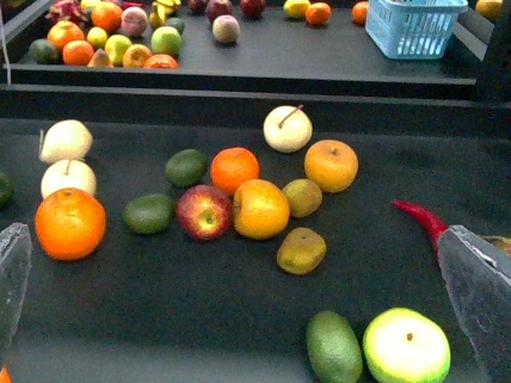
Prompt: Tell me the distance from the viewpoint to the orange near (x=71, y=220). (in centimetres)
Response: 62.1

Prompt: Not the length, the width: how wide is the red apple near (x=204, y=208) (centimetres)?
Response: 7.9

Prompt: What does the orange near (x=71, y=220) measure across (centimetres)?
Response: 9.3

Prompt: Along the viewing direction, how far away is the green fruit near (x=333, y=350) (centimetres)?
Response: 49.5

